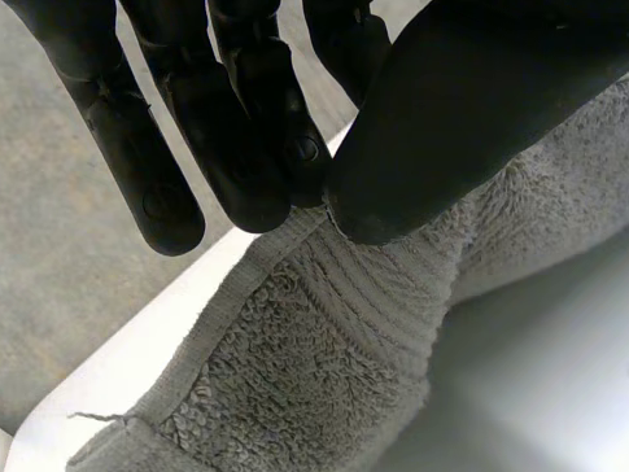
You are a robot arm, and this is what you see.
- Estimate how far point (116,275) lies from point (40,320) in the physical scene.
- 10 centimeters.
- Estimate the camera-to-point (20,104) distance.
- 55 centimeters.
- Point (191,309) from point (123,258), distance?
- 13 centimeters.
